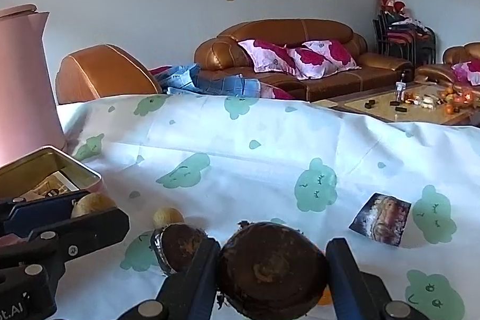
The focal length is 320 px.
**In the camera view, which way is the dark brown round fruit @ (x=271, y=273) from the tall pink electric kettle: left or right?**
Right.

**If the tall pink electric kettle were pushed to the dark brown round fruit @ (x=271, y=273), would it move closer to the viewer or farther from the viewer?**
Closer.

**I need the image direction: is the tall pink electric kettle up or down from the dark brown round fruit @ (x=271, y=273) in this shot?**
Up.

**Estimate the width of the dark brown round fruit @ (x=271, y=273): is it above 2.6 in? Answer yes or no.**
No.

